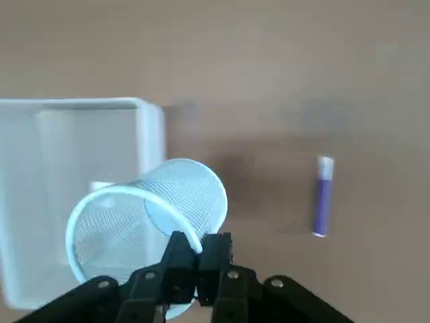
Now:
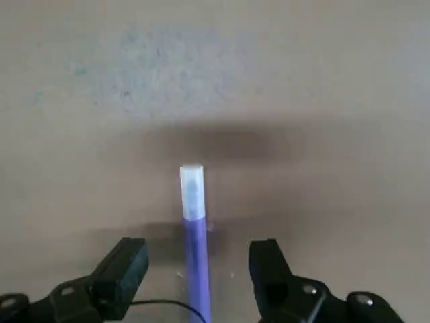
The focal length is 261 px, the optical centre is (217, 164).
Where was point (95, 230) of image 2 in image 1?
[273, 181]
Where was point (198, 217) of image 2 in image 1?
[323, 178]
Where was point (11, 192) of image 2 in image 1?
[240, 162]
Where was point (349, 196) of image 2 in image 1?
[393, 174]
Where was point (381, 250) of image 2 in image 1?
[408, 201]
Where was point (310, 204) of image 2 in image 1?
[374, 176]
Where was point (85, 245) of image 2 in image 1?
[268, 188]
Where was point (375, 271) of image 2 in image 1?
[404, 211]
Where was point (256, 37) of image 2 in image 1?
[357, 102]
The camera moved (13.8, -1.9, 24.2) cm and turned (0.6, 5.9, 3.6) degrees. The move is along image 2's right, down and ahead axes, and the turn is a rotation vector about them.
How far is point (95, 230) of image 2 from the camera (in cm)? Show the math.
Match in image 1: (273, 181)
Lens distortion: small
Corrected for the turn = (273, 181) rotated by (-0.6, -5.9, -3.6) degrees = (246, 181)
Disparity in x = 246 − 95 = 151 px
Pixels from centre = 246 − 217 = 29 px
Depth = (focal length × move right − pixels from centre × move ahead) ÷ disparity = (261 × 13.8 − 29 × 24.2) ÷ 151 = (3601.8 − 701.8) ÷ 151 = 2900 ÷ 151 = 19.2 cm
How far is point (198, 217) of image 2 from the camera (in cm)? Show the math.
Match in image 1: (323, 178)
Lens distortion: small
Corrected for the turn = (323, 178) rotated by (-0.6, -5.9, -3.6) degrees = (294, 175)
Disparity in x = 294 − 198 = 96 px
Pixels from centre = 294 − 217 = 77 px
Depth = (focal length × move right − pixels from centre × move ahead) ÷ disparity = (261 × 13.8 − 77 × 24.2) ÷ 96 = (3601.8 − 1863.4) ÷ 96 = 1738.4 ÷ 96 = 18.1 cm
